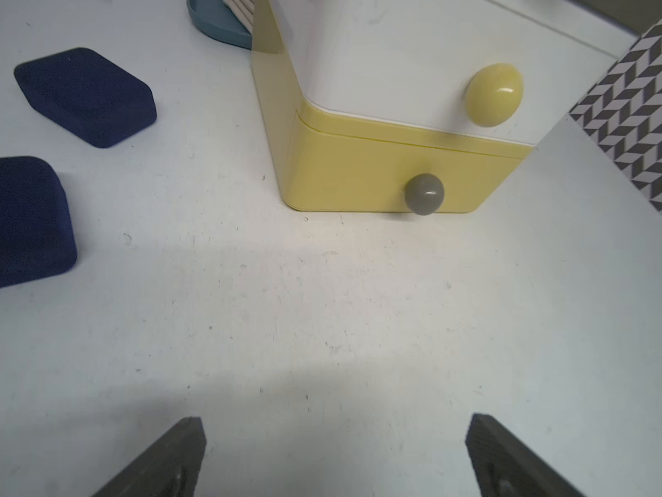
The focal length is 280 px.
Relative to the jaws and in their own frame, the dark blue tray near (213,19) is 11.7 cm left, 17.2 cm up and 31.6 cm forward.
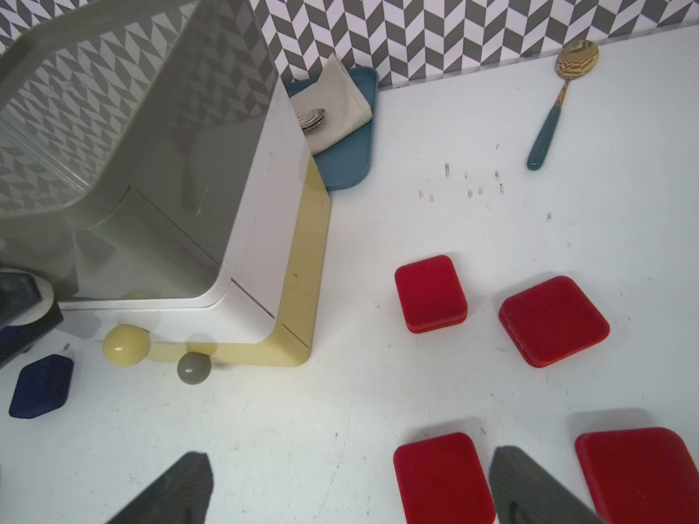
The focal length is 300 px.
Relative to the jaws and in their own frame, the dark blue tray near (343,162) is 1.4 cm right, 4.5 cm up and 35.9 cm forward.
